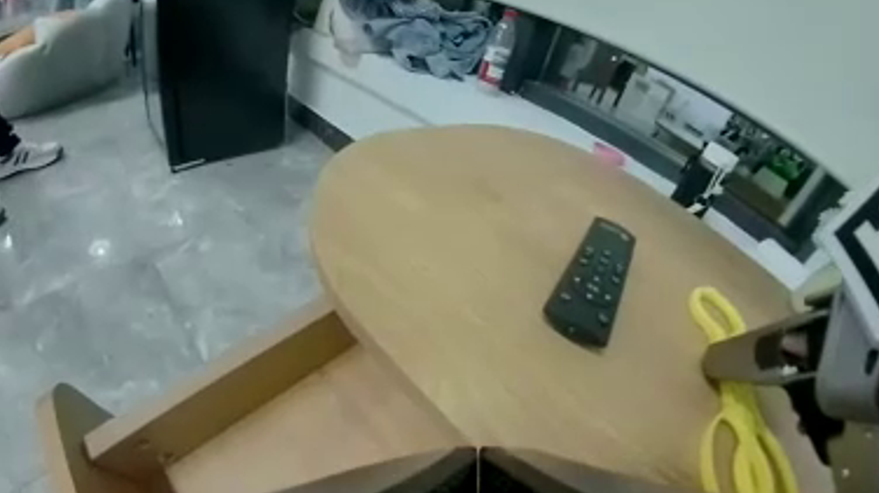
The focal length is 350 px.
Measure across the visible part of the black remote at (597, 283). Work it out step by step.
True size: about 4.1 cm
Edges: (568, 269), (621, 295)
Apparent size = sqrt((621 - 568)^2 + (295 - 269)^2) = 59 px
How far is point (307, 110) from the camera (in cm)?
125.6
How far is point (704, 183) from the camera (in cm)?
62.2
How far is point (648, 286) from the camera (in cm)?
28.4
